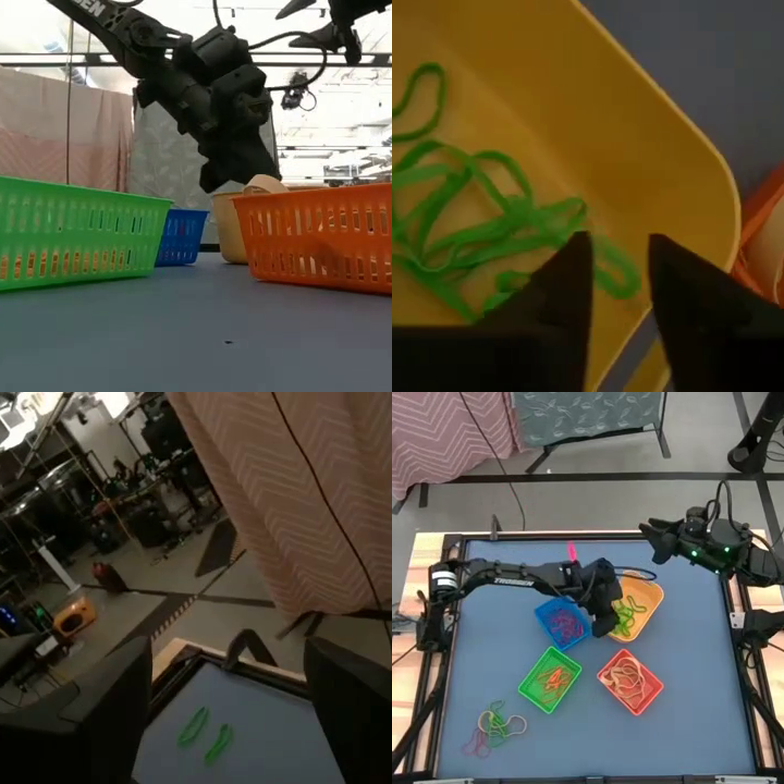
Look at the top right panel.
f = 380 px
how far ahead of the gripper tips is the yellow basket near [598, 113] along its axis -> 0.072 m
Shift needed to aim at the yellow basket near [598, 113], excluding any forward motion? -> 0.006 m left, 0.029 m up
